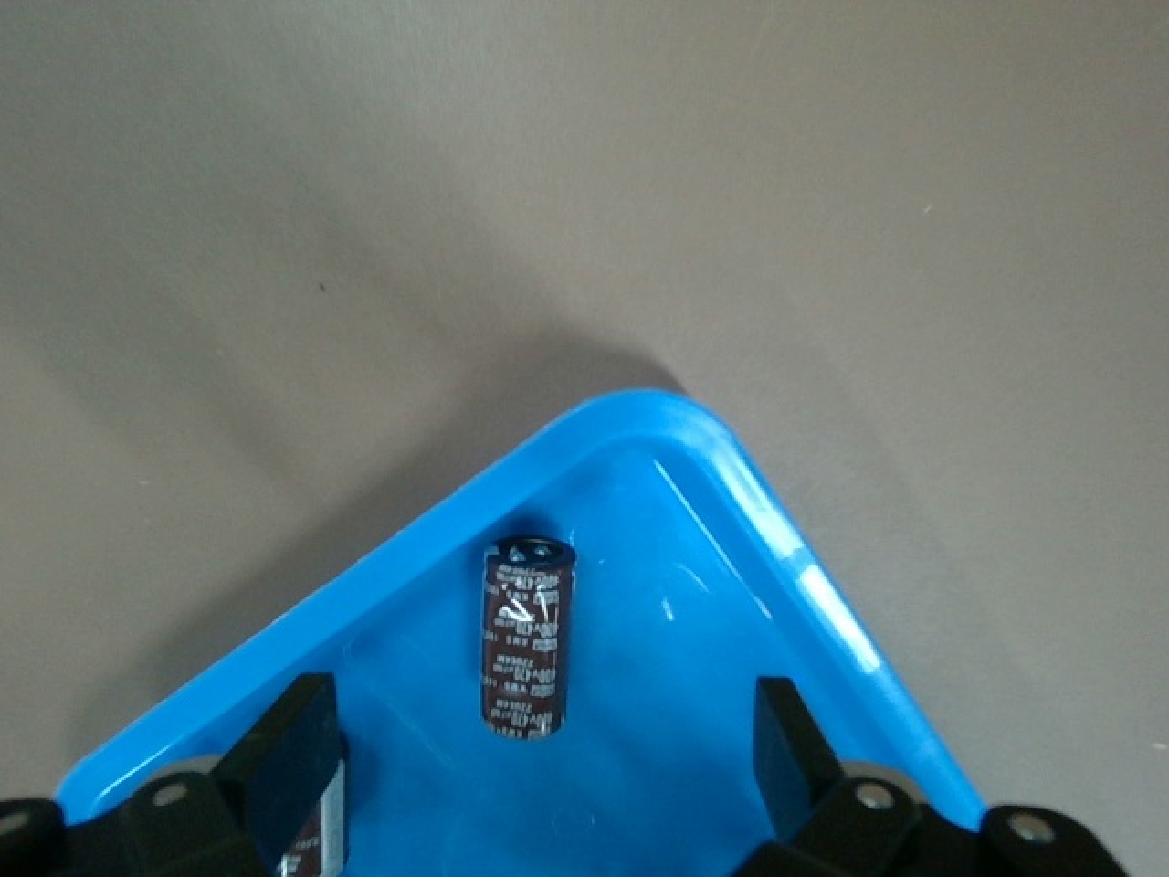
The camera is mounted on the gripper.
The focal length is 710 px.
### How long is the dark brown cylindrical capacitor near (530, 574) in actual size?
approximately 7 centimetres

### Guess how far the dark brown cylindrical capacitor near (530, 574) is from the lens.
approximately 22 centimetres

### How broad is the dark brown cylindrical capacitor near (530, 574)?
approximately 3 centimetres

